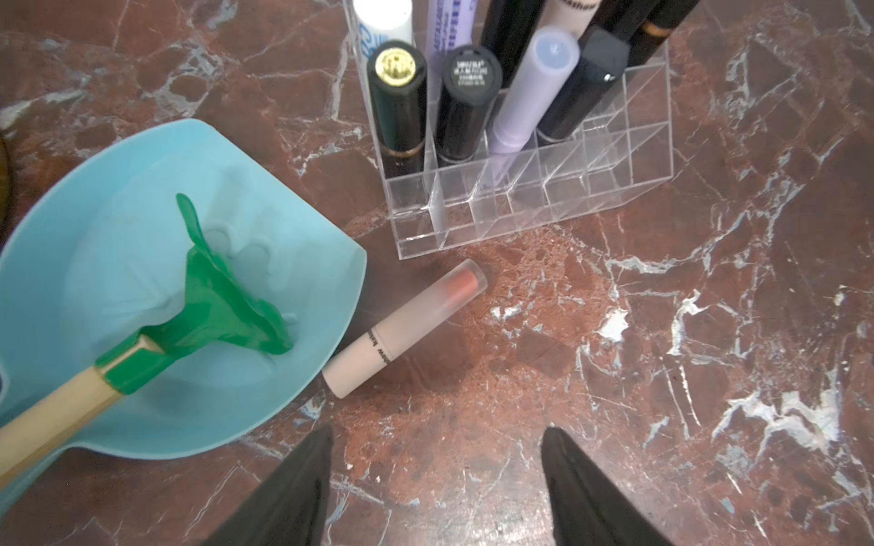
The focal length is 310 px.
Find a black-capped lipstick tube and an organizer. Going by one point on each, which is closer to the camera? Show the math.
Black-capped lipstick tube: at (396, 63), depth ≈ 9.4 cm
Organizer: at (493, 196), depth ≈ 17.9 cm
Depths: 9.4 < 17.9
Answer: black-capped lipstick tube
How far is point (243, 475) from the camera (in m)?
0.149
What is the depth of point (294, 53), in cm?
18.9
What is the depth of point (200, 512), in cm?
14.5
